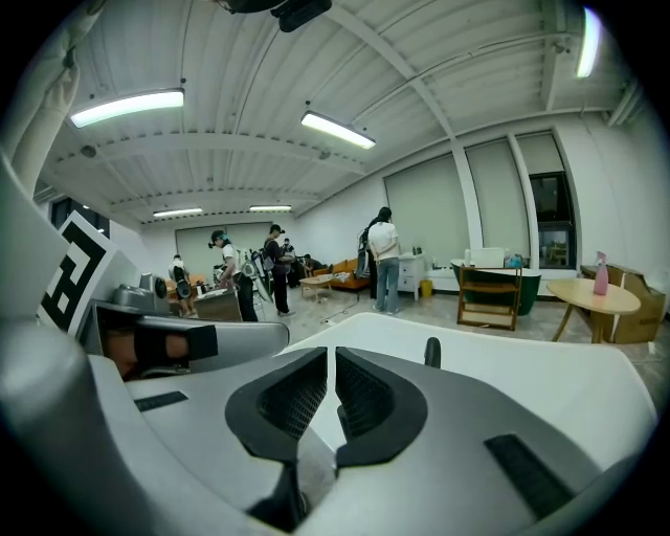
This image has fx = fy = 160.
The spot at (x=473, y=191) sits 6 ft from the camera.
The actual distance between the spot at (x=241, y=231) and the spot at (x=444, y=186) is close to 18 ft.
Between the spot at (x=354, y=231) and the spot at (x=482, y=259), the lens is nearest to the spot at (x=482, y=259).
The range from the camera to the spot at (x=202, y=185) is 8 ft.
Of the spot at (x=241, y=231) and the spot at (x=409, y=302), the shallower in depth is the spot at (x=409, y=302).
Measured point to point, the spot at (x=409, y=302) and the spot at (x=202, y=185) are 15 ft apart.
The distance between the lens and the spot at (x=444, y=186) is 8 ft.
